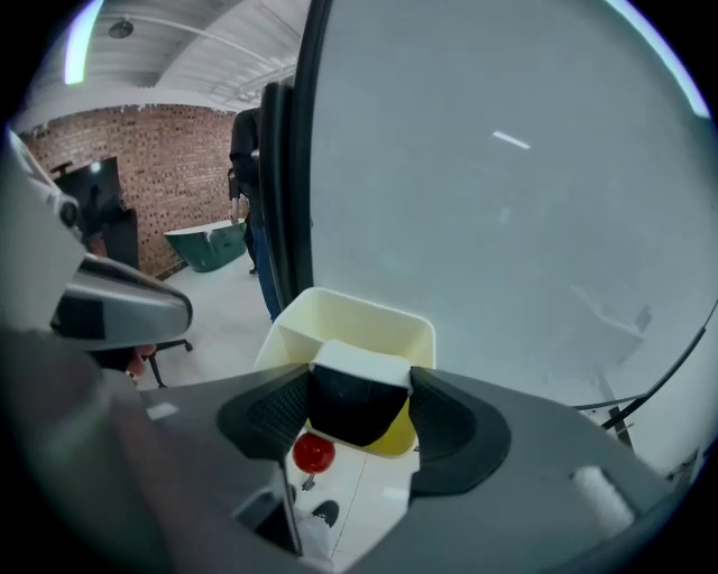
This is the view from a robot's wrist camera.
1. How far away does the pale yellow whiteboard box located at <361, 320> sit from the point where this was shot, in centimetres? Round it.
The pale yellow whiteboard box located at <361, 320> sits about 15cm away.
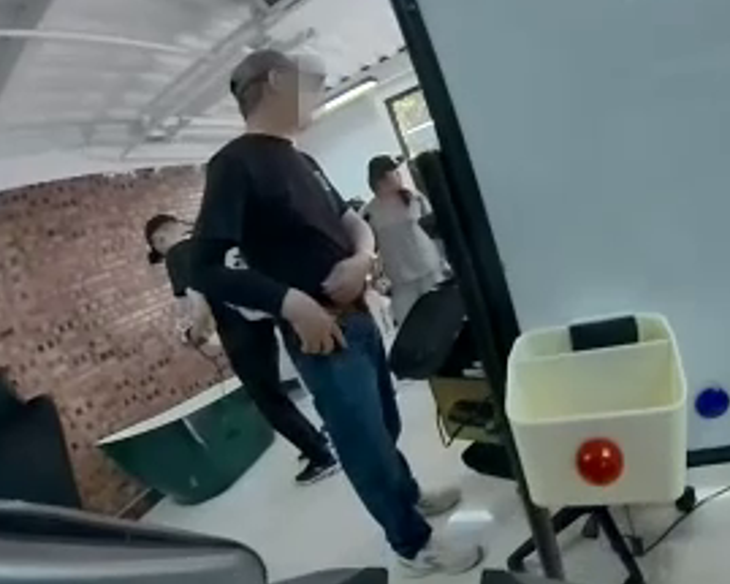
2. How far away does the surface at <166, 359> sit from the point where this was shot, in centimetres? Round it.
The surface at <166, 359> sits about 299cm away.
